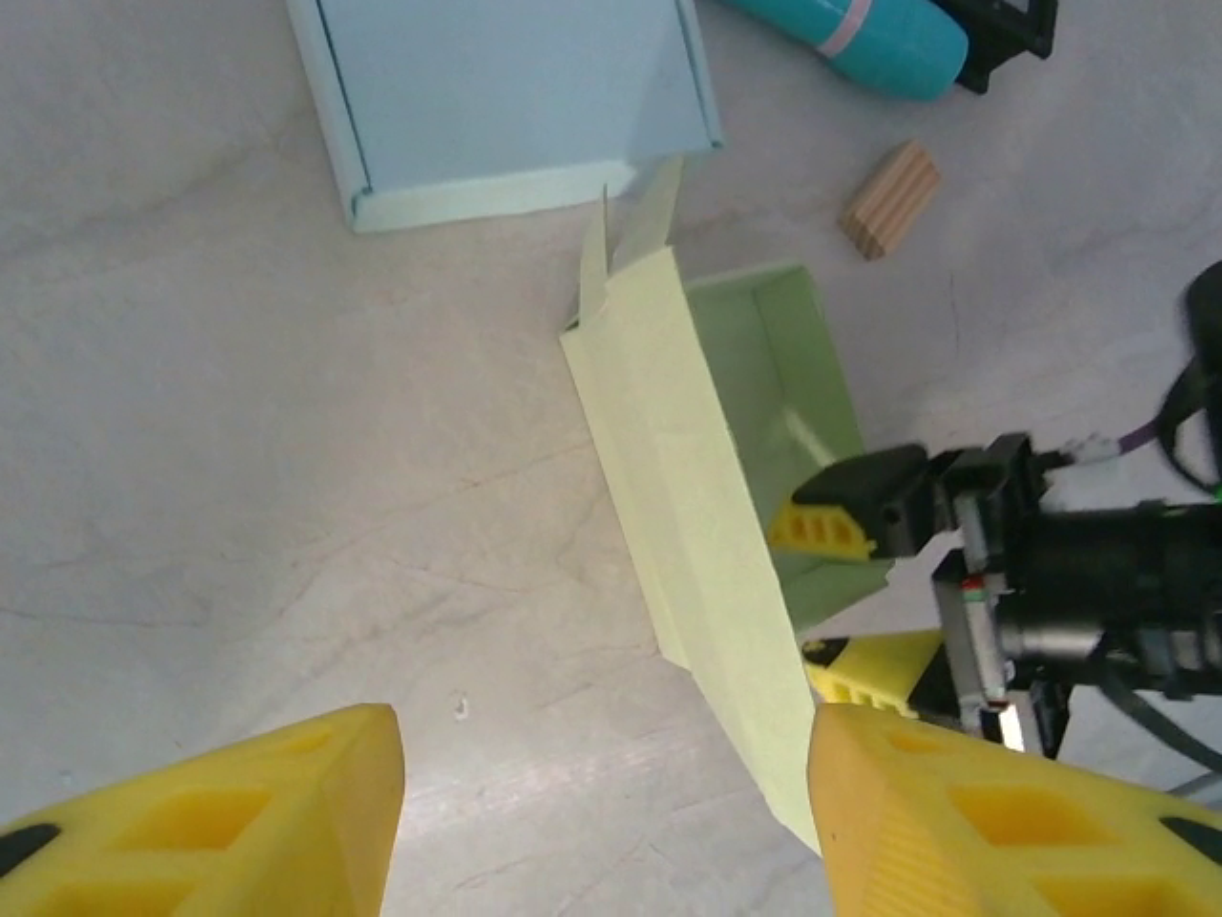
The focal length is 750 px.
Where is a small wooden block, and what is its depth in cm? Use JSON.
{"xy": [875, 220], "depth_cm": 37.5}
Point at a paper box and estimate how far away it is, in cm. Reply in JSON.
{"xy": [464, 109], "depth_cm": 27.2}
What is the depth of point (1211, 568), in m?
0.204
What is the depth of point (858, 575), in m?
0.331
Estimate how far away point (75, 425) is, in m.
0.259
